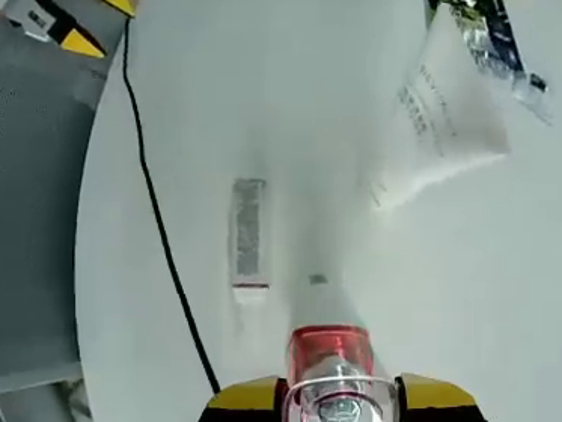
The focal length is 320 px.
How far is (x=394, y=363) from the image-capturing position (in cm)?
24.0

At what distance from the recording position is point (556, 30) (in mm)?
268

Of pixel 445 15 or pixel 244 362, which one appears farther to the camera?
pixel 244 362

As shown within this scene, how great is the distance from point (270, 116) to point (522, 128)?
25.8 cm

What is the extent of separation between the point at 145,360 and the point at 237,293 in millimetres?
133

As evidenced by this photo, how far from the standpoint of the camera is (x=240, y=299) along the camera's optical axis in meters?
0.237

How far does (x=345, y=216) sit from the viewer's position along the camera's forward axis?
0.264m

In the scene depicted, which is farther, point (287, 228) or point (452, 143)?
point (287, 228)

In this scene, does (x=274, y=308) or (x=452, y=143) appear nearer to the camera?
(x=452, y=143)

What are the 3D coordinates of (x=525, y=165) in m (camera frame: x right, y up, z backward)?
(0.241, 0.053, -0.250)

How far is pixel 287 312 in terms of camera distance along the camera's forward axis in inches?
10.15

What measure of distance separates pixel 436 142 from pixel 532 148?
0.240 meters

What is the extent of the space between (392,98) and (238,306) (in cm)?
23.4

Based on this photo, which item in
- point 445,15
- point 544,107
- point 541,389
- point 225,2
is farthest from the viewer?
point 225,2

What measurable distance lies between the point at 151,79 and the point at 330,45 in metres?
0.192

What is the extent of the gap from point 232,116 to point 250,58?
0.068 meters

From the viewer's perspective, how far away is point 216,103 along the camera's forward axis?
0.293 metres

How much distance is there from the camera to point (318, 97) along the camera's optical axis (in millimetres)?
282

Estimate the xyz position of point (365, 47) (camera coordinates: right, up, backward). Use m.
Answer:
(0.078, 0.168, -0.286)

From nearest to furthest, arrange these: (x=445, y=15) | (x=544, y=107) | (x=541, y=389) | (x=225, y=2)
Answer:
(x=445, y=15) < (x=541, y=389) < (x=544, y=107) < (x=225, y=2)

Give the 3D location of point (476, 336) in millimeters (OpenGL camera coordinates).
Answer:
(175, -114, -233)

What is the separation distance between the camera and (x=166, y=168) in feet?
0.948

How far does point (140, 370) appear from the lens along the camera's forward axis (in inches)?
10.44
